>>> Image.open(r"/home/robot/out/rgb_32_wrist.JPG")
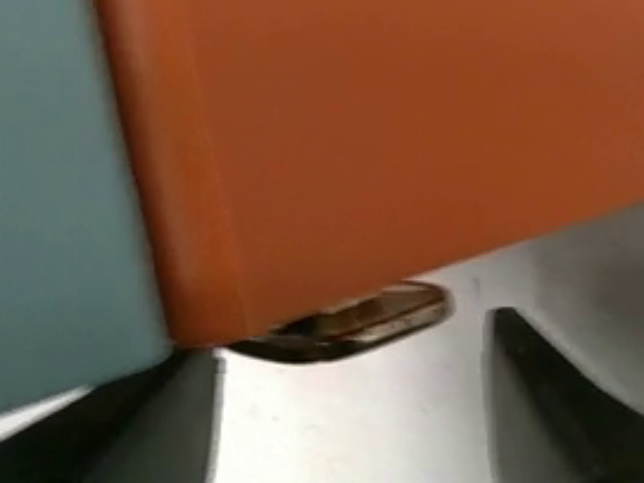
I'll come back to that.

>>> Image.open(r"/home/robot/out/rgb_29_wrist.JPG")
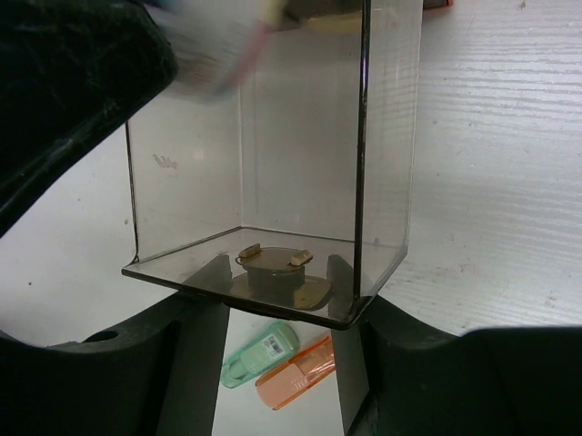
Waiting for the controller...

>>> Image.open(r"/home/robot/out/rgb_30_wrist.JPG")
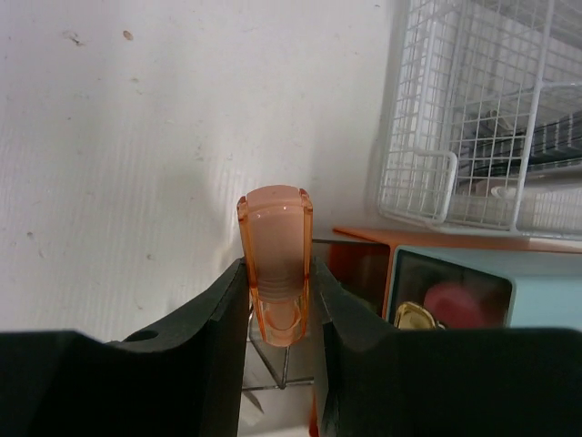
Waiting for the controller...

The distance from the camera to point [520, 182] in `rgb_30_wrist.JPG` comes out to 9 inches.
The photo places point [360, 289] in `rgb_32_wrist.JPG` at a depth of 3 inches.
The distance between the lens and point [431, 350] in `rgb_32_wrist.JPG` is 7 inches.
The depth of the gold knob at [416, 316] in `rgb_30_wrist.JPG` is 6 inches.
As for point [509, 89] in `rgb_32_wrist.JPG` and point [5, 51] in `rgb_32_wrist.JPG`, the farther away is point [509, 89] in `rgb_32_wrist.JPG`.
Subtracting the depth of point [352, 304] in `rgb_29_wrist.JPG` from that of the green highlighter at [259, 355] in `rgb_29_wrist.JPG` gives 7 inches.
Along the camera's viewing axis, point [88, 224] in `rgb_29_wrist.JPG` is 14 inches out.
